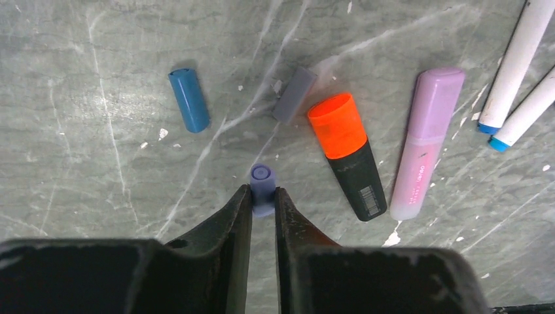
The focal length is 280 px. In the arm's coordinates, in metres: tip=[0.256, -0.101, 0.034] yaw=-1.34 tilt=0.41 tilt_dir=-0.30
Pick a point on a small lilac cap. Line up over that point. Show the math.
Small lilac cap: pixel (262, 176)
Going straight down, the gripper lands at: (256, 160)
Offset right in the image ~ -0.003 m
Offset up in the image ~ 0.015 m (as if seen from straight overhead; perspective puts the point's pixel below the landing spot)
Image right, in the arm's axes = (cos(yaw), sin(yaw)) = (cos(-1.34), sin(-1.34)) = (0.229, -0.973)
Image up, in the arm's axes = (-sin(yaw), cos(yaw)) = (0.973, 0.229)
Move = offset right * image right + offset up * image up = -0.003 * (0.229, -0.973) + 0.015 * (0.973, 0.229) = (0.014, 0.006) m
Target = tip + move = (0.256, -0.101) + (0.014, 0.006) = (0.270, -0.095) m
Distance to move = sqrt(0.014**2 + 0.006**2) = 0.015 m
Lined up already (within 0.02 m)? 0.015 < 0.02, so yes
